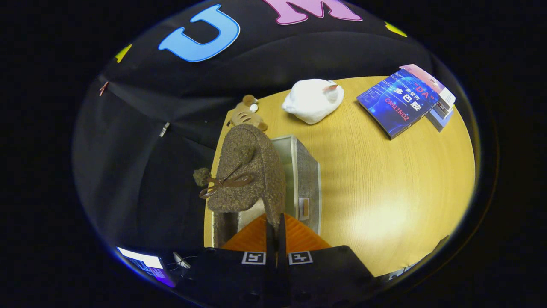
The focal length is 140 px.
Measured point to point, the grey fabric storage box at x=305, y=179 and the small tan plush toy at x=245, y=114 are 41.4 centimetres apart.
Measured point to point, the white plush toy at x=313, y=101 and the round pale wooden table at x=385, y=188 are 31.2 centimetres apart.
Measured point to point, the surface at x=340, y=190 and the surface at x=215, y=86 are 76.8 centimetres apart.
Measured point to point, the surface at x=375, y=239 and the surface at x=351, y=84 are 57.9 centimetres apart.
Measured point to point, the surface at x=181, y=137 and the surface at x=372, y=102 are 110.3 centimetres apart.
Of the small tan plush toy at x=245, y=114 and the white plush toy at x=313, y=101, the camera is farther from the small tan plush toy.
